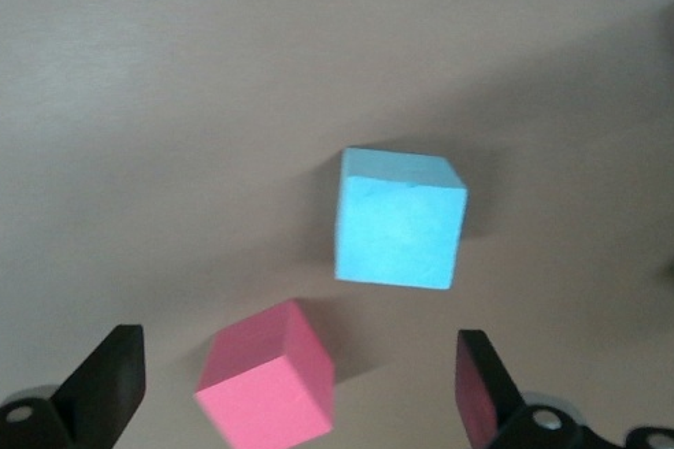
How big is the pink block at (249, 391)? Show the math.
True span ≈ 8.4 cm
Endpoints: (205, 412), (327, 356)
Span in pixels = sqrt((327 - 205)^2 + (412 - 356)^2) = 134 px
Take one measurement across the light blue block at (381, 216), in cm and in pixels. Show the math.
True span ≈ 6.3 cm
Endpoints: (337, 212), (461, 225)
Span in pixels = sqrt((461 - 337)^2 + (225 - 212)^2) = 125 px
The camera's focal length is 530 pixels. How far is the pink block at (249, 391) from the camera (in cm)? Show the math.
Distance from the camera = focal length * true span / span in pixels = 530 * 8.4 / 134 = 33.2 cm
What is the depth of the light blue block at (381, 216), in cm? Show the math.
Distance from the camera = focal length * true span / span in pixels = 530 * 6.3 / 125 = 26.7 cm
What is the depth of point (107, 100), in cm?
31.6
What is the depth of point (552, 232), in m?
0.337
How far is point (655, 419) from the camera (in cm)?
37.7
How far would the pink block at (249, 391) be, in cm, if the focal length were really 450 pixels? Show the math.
Distance from the camera = focal length * true span / span in pixels = 450 * 8.4 / 134 = 28.2 cm
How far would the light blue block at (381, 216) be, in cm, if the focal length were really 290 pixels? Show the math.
Distance from the camera = focal length * true span / span in pixels = 290 * 6.3 / 125 = 14.6 cm
